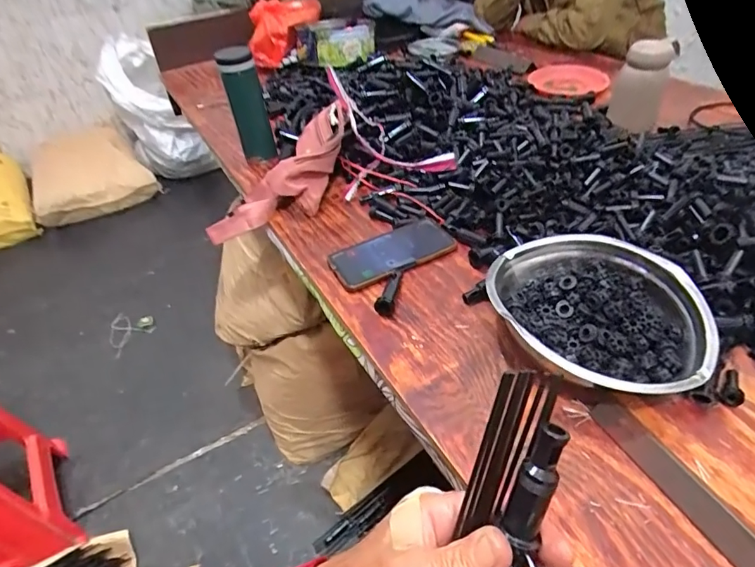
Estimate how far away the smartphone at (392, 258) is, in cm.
62.8
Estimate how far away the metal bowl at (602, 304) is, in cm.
48.7
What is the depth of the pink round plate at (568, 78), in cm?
105.1
